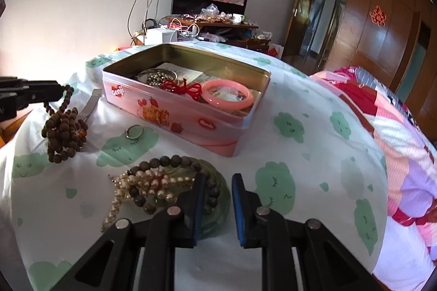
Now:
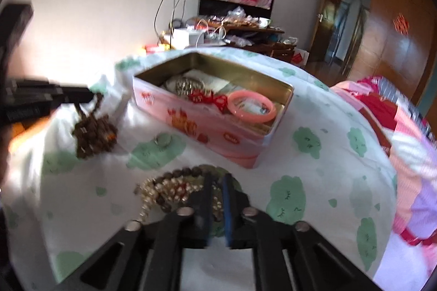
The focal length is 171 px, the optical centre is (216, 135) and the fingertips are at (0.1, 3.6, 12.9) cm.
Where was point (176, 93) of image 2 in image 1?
[147, 84]
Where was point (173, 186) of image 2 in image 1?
[148, 178]
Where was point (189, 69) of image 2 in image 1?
[162, 62]
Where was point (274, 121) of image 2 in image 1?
[252, 107]
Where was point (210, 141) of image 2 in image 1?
[185, 129]
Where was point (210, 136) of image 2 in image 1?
[184, 124]
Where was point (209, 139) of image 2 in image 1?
[183, 128]
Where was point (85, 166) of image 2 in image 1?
[55, 166]
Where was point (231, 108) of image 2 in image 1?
[205, 97]
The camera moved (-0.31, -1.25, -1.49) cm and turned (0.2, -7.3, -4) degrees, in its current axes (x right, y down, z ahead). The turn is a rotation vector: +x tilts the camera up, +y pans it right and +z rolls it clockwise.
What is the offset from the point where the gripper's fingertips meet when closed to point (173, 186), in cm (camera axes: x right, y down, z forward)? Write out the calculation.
Same point in image 1: (148, 178)
Lens distortion: small
Without the rotation = (148, 178) rotated by (-0.2, 7.3, 4) degrees = (169, 173)
Shift in y = 173 - 186 = -13 px
Pixels from centre = 173 - 135 = 38 px
Depth = (focal length * move down - pixels from centre * move ahead) / shift = (171 * (-1.25) - 38 * (-1.49)) / (-13) = (-213.75 - (-56.62)) / (-13) = -157.13 / (-13) = 12.1 cm
Right of the camera ~ -3.2 cm
Down from the camera ~ 3.8 cm
Offset = (right, down, depth) - fingertips = (-3.2, 3.8, 12.1) - (0.1, 3.6, 12.9) = (-3.3, 0.2, -0.8) cm
Between the fingers? maybe
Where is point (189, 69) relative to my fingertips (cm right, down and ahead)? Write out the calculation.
Same point in image 1: (162, 62)
Lens distortion: too large to triangulate
Depth by eye ~ 31.8 cm
Right of the camera ~ -5.2 cm
Down from the camera ~ -13.1 cm
Offset = (right, down, depth) - fingertips = (-5.2, -13.1, 31.8) - (0.1, 3.6, 12.9) = (-5.3, -16.7, 18.9) cm
Between the fingers? no
